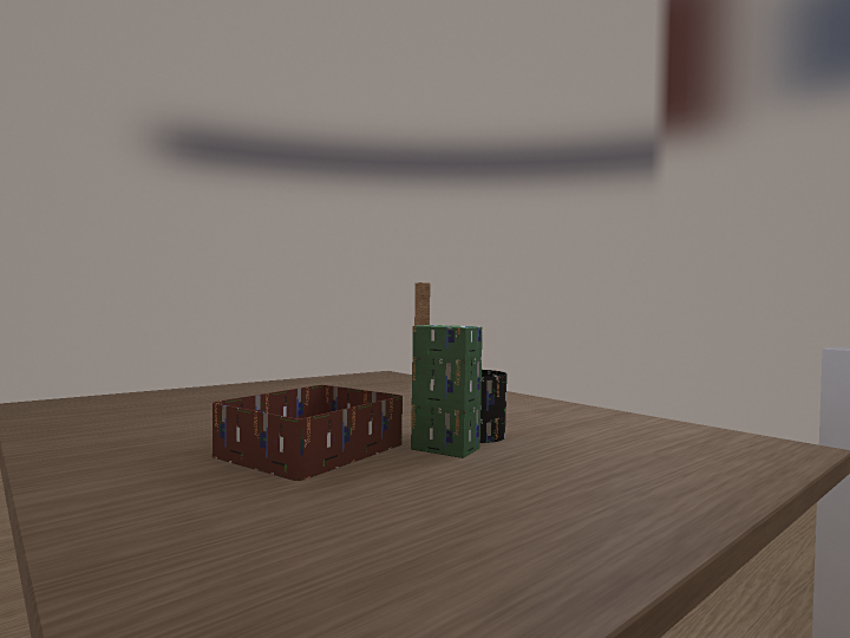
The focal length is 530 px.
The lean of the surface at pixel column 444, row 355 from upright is 0°.
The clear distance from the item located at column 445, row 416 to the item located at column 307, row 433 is 2.4 centimeters.
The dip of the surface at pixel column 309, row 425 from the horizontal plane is 90°.
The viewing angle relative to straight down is 89°.
